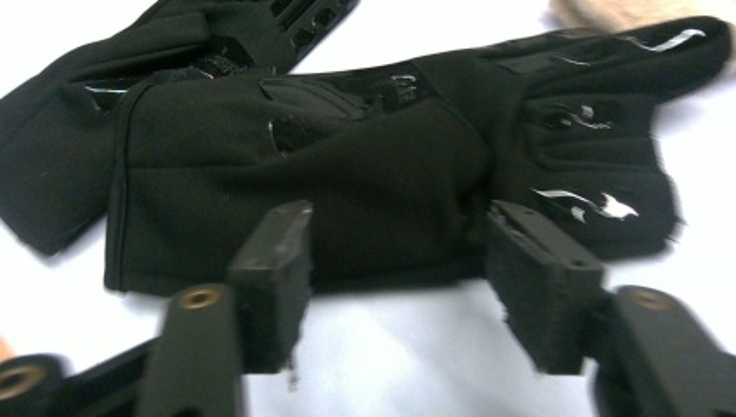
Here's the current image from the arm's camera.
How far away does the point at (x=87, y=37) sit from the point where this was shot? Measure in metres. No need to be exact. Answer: around 0.22 metres
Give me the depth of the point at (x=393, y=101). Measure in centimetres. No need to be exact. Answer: around 15 centimetres
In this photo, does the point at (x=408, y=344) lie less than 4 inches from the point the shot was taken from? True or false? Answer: false
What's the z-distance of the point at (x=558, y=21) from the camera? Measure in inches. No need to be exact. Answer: around 7 inches
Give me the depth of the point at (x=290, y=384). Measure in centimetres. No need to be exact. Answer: around 12 centimetres
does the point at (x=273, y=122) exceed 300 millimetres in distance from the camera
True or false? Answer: false
